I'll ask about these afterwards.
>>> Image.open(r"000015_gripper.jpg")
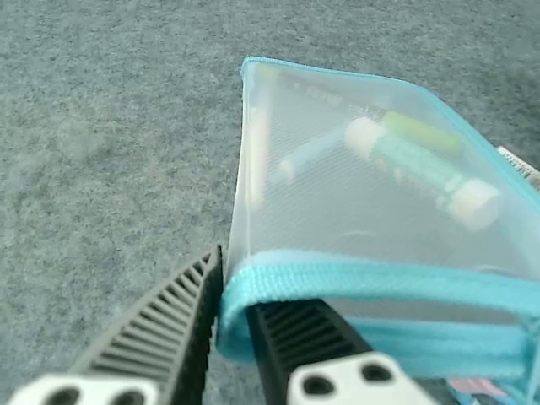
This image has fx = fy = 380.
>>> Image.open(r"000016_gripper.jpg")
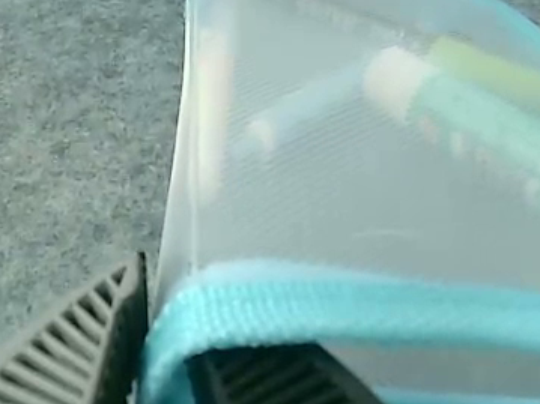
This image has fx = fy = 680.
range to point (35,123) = 9.0 in
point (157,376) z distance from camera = 4.2 in
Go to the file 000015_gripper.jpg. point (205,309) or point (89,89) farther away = Point (89,89)
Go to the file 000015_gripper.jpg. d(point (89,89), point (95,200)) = 3.6 in
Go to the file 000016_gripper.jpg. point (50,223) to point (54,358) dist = 4.7 in
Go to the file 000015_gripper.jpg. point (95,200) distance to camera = 8.5 in
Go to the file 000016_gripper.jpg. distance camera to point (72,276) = 7.9 in
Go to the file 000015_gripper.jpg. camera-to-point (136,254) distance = 7.8 in
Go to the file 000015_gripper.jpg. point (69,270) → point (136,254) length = 1.3 in
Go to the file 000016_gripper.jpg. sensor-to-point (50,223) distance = 8.3 in
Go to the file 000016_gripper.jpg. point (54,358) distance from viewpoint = 3.8 in
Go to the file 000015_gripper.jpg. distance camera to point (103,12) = 11.9 in
